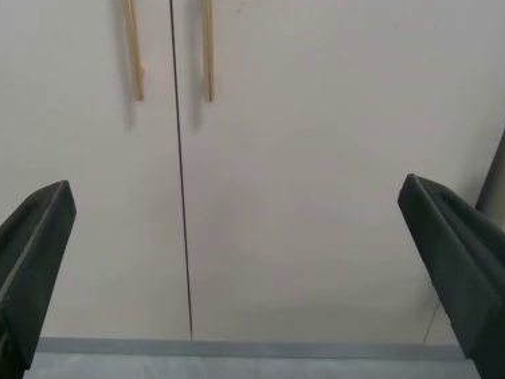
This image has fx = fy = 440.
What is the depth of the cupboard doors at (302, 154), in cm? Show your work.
Real size ≈ 37.3 cm
Edges: (183, 154), (493, 154)
Apparent size = 493 - 183 = 310 px
Distance from the camera = focal length · real size / apparent size = 440 · 37.3 / 310 = 52.9 cm
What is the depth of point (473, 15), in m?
0.441
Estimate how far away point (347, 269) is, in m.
0.634
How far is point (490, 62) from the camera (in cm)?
46.7
